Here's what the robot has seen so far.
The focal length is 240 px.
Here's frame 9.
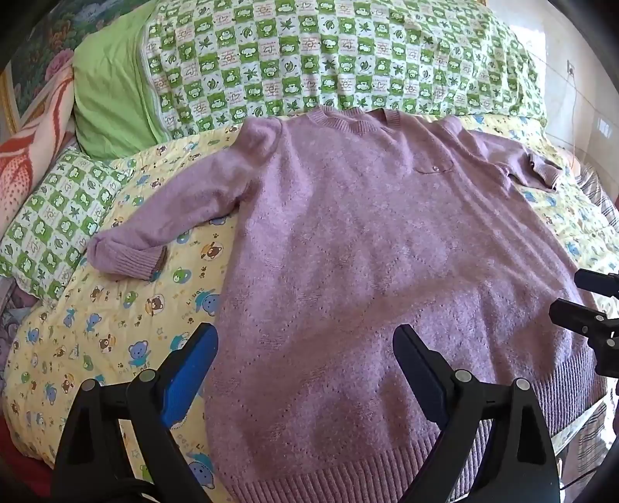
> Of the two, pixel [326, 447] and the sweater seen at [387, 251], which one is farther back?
The sweater seen at [387, 251]
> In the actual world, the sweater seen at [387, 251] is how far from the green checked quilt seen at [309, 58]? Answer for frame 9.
42.0cm
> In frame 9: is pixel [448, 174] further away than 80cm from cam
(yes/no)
No
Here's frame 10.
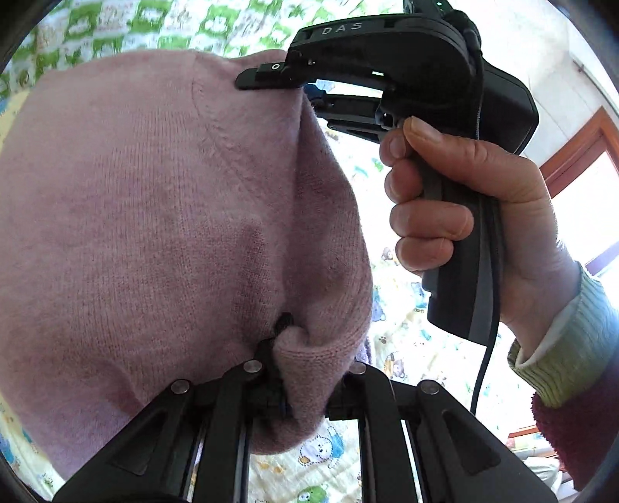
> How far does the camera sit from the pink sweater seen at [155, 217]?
7.8cm
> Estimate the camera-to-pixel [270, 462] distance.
10.3cm
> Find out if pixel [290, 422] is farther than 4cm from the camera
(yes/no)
Yes
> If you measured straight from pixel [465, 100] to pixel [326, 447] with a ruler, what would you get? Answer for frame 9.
73.5cm
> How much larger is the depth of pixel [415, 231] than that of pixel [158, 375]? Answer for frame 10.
2.1cm
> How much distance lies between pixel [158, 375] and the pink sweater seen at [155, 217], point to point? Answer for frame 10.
6.1cm
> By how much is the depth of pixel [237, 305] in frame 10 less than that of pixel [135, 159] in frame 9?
31.7cm
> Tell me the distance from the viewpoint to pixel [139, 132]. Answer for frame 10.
7.9cm
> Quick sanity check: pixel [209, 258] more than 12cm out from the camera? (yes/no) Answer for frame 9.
Yes
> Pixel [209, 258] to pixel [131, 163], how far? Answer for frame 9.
38.8cm
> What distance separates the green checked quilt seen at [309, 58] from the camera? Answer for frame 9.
35.4cm
